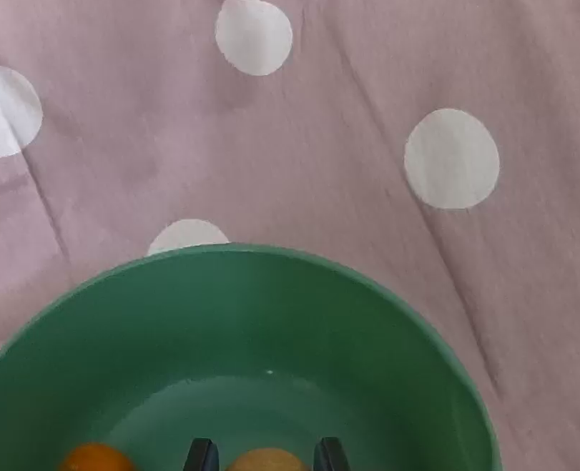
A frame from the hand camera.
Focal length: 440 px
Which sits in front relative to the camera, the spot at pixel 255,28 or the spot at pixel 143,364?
spot at pixel 143,364
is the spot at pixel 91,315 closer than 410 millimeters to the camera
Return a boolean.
true
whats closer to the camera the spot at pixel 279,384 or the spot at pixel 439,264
spot at pixel 279,384
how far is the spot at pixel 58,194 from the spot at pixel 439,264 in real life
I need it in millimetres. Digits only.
265
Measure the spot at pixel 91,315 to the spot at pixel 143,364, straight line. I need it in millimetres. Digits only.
38
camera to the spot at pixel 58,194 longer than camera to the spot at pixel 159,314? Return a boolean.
true
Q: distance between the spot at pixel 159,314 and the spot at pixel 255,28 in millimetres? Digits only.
236
